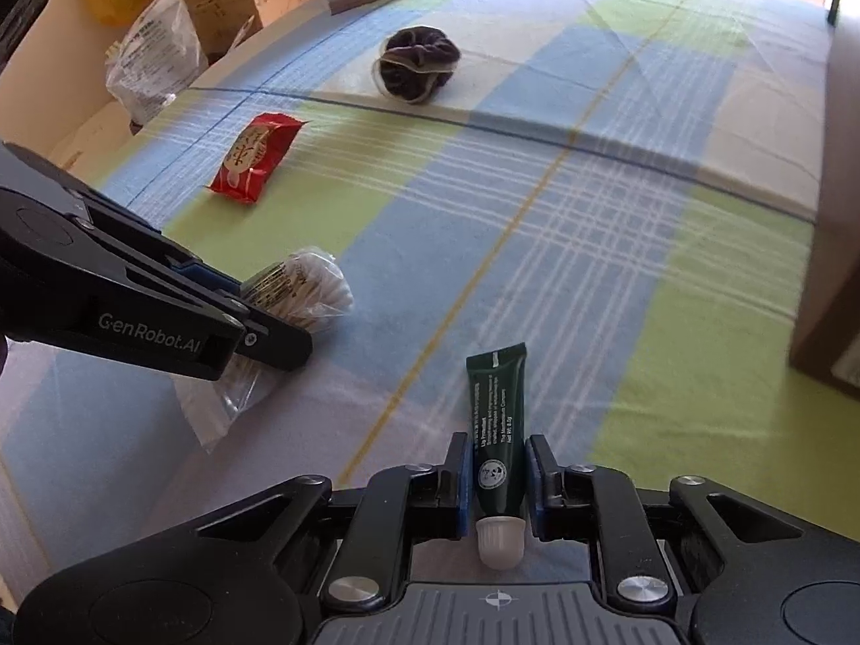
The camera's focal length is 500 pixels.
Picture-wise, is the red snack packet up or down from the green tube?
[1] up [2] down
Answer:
[1] up
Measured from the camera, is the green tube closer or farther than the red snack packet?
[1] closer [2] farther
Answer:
[1] closer
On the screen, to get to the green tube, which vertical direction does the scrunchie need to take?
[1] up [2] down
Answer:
[2] down
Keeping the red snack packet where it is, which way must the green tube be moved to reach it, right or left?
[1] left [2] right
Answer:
[1] left
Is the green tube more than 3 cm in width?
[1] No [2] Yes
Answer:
[1] No
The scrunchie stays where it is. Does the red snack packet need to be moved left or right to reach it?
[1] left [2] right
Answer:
[2] right
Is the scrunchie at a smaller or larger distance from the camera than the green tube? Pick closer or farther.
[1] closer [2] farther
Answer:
[2] farther
